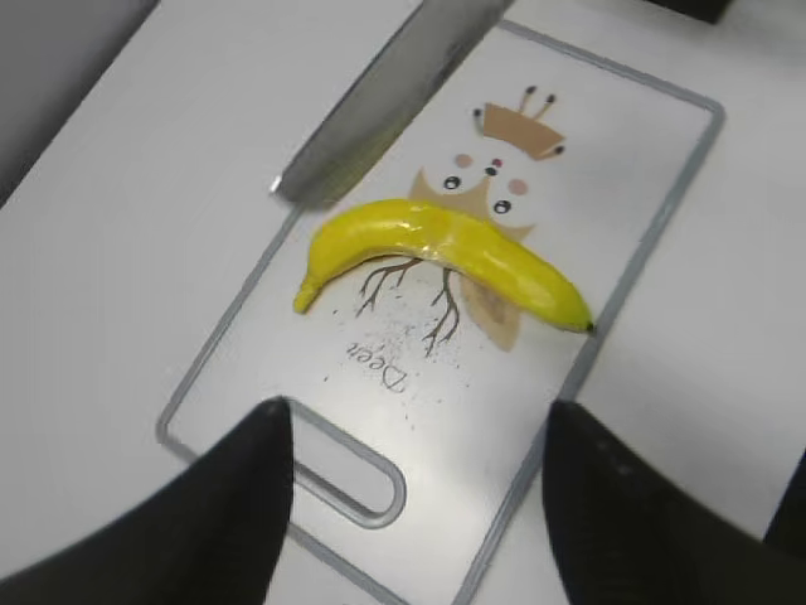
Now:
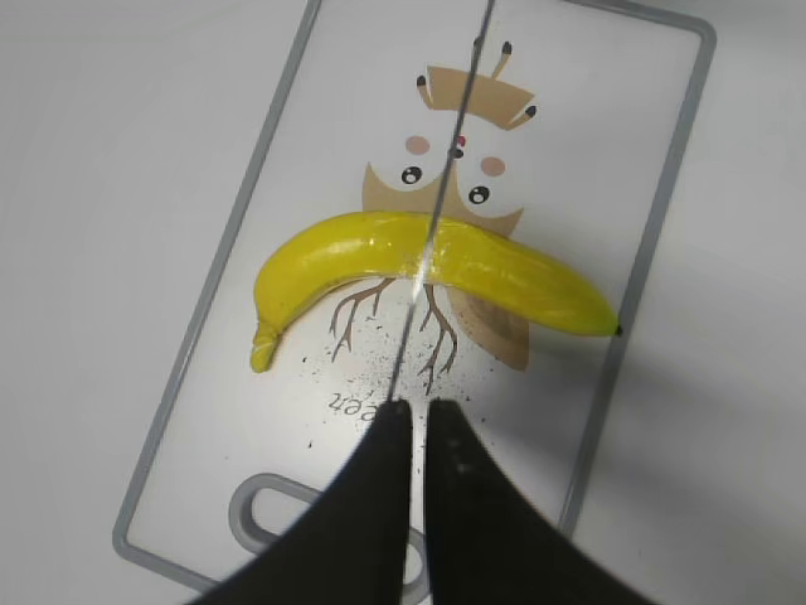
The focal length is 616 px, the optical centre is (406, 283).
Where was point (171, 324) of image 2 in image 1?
[240, 264]
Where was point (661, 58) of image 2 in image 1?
[675, 126]
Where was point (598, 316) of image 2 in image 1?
[575, 313]
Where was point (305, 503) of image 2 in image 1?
[311, 425]
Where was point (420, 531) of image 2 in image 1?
[397, 466]
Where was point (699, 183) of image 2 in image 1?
[687, 230]
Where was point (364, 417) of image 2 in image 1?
[372, 366]
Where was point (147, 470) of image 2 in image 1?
[196, 373]
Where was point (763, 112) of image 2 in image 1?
[753, 183]
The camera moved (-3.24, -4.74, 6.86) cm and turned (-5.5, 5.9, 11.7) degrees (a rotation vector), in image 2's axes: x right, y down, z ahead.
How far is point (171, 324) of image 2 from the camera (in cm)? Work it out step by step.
Same point in image 1: (240, 264)
Lens distortion: small
Corrected for the turn = (240, 264) rotated by (5.5, -5.9, -11.7) degrees = (163, 245)
Shift in y = 245 - 324 = -79 px
Pixels from centre = 245 - 283 = -38 px
Depth = (focal length · move down - pixels from centre · move ahead) / shift = (616 · (-4.74) - (-38) · 6.86) / (-79) = (-2919.84 - (-260.68)) / (-79) = -2659.16 / (-79) = 33.7 cm
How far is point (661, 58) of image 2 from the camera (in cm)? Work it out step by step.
Same point in image 1: (675, 126)
Lens distortion: small
Corrected for the turn = (675, 126) rotated by (5.5, -5.9, -11.7) degrees = (568, 23)
Shift in x = 568 - 661 = -93 px
Pixels from centre = 568 - 406 = 162 px
Depth = (focal length · move right - pixels from centre · move ahead) / shift = (616 · (-3.24) - 162 · 6.86) / (-93) = (-1995.84 - 1111.32) / (-93) = -3107.16 / (-93) = 33.4 cm
